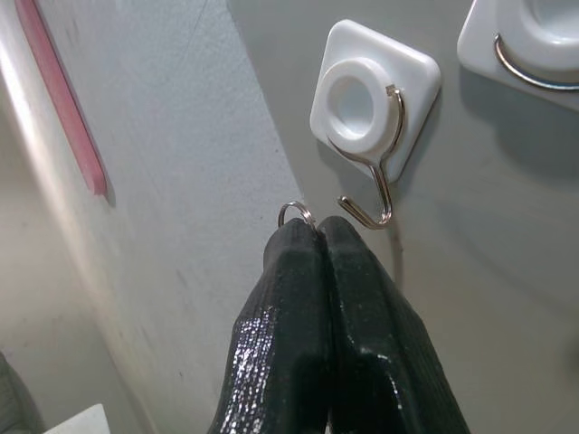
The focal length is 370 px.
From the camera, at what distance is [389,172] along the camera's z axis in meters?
0.12

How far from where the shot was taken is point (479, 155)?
9.5cm

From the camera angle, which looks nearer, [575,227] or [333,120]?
[575,227]

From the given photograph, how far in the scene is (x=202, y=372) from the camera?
1.394 ft

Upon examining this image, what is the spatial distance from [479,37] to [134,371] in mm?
1037

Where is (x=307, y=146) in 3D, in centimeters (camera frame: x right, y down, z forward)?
(0.7, -2.7, 15.1)

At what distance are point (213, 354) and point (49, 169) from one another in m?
0.77

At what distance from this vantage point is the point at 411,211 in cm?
11.8

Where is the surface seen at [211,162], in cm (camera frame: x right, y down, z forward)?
(-4.9, -3.1, 22.7)

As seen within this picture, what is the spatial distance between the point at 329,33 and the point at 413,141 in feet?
0.15

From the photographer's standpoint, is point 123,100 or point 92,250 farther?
point 92,250

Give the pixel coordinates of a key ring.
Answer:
[297, 214]

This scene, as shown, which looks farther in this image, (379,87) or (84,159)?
(84,159)

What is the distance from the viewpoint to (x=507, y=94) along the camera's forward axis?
8.5cm

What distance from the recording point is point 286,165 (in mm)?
168

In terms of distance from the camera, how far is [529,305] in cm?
9.8

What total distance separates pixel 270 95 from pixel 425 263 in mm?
95

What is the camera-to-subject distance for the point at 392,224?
12.5 cm
